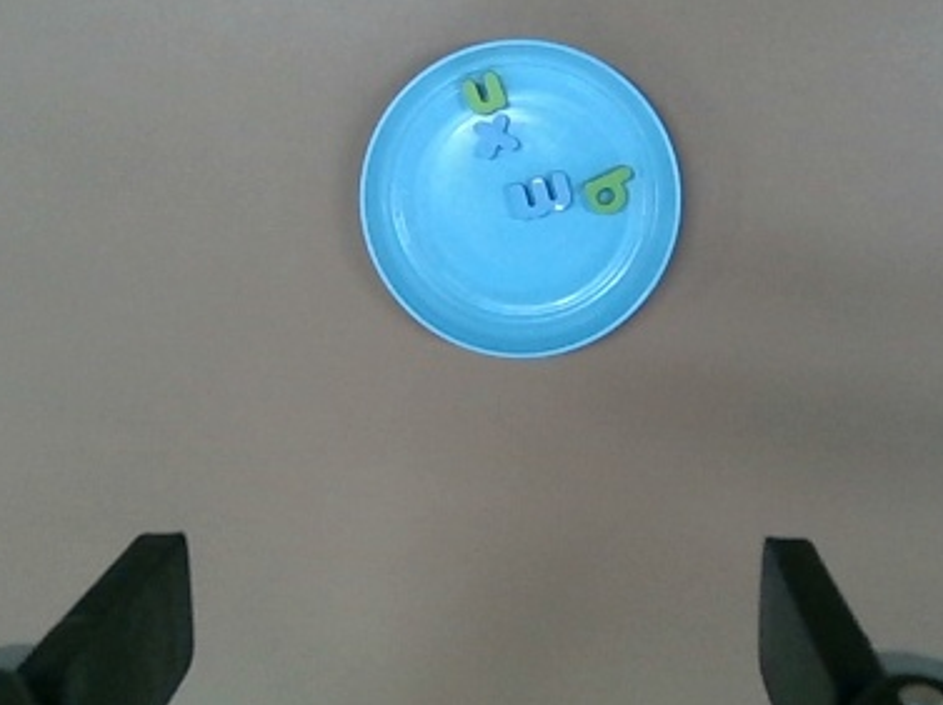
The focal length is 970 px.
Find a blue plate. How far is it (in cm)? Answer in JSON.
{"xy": [519, 178], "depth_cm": 62.1}
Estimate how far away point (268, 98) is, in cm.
62.3
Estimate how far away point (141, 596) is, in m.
0.132
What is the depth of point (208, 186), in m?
0.632
